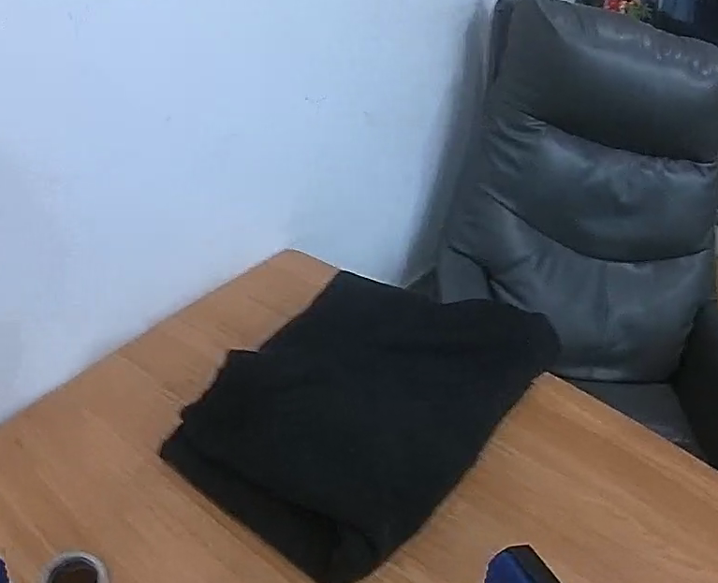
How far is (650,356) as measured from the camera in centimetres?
113.5

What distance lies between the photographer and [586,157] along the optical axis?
109.1 cm

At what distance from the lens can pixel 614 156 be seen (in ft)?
3.561

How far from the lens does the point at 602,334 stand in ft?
3.679

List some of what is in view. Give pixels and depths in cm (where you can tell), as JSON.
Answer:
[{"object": "grey armchair", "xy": [604, 219], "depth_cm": 110.9}, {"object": "black cloth", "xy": [356, 425]}]

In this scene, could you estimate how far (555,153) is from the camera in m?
1.101
